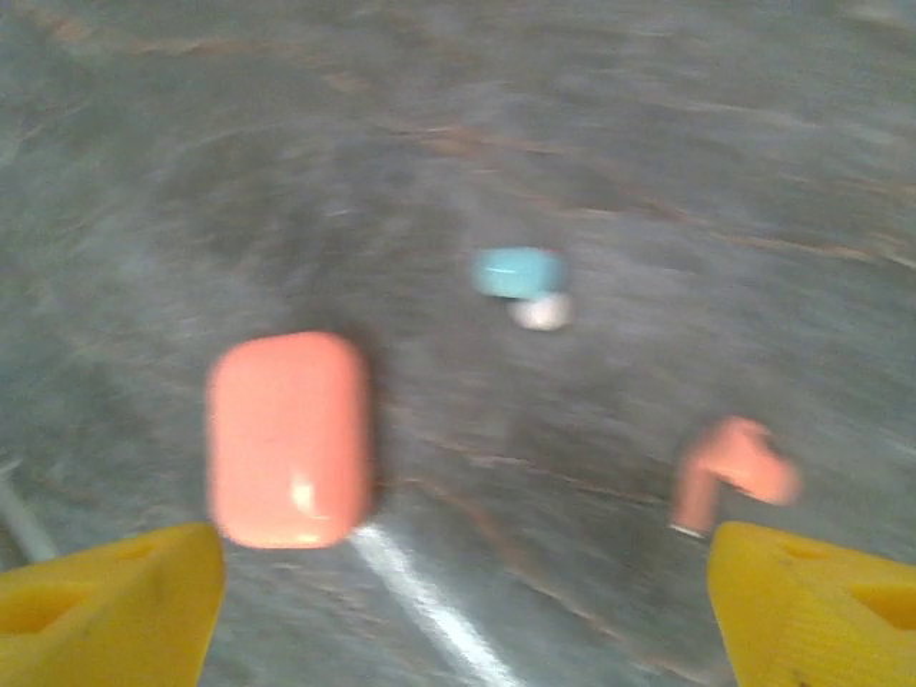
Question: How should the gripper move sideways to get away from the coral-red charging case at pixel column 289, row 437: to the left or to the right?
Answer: Right

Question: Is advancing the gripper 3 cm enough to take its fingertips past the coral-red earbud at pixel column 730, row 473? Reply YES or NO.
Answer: NO

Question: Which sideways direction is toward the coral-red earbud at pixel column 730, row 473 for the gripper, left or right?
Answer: Right

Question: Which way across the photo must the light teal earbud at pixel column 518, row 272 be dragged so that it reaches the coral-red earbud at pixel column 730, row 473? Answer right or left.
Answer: Right

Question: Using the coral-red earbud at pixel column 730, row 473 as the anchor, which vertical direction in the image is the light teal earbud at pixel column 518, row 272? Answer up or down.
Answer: Up

